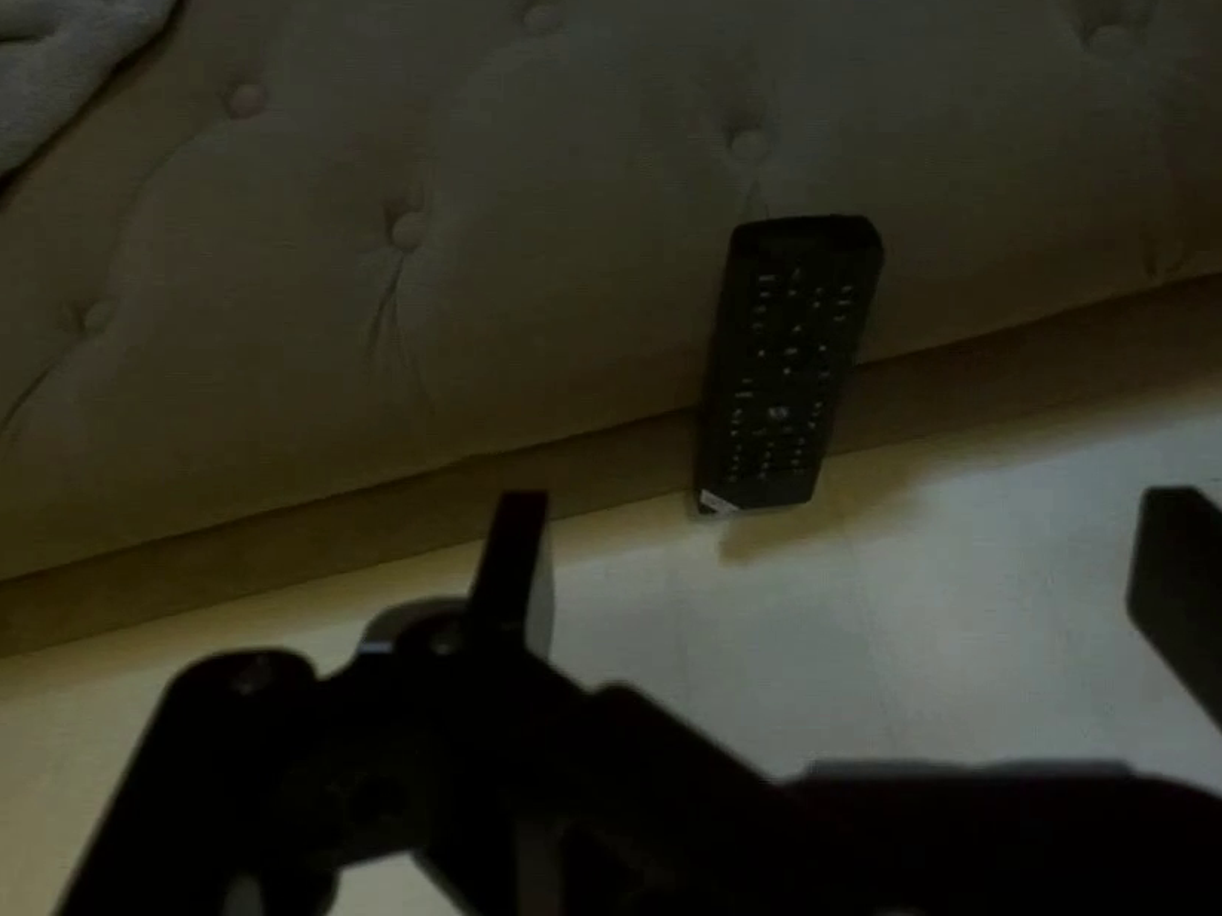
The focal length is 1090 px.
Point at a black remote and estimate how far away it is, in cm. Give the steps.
Position in the image: (789, 368)
Edge pixels: (708, 350), (847, 378)
Apparent span = √((847 − 708)² + (378 − 350)²) = 142 px
Real span ≈ 5.5 cm
Depth = focal length × real span / apparent span = 1090 × 5.5 / 142 = 42.2 cm
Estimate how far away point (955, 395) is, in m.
0.512
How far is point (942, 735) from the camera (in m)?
0.457
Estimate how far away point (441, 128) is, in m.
0.514
